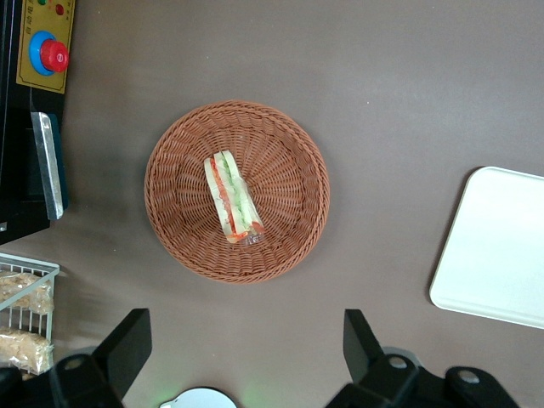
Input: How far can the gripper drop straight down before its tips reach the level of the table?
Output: About 41.5cm.
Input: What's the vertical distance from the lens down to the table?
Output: About 56.2cm.
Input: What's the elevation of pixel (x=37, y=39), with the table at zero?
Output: About 9.6cm.
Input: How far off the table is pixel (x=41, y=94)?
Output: About 7.5cm.
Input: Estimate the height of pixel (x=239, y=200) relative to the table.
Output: About 8.6cm.
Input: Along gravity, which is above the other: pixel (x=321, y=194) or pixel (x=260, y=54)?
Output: Pixel (x=321, y=194).
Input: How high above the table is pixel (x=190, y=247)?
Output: About 3.6cm.
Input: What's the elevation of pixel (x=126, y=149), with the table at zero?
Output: About 0.0cm.
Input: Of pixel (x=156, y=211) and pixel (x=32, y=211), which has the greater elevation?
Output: Pixel (x=32, y=211).
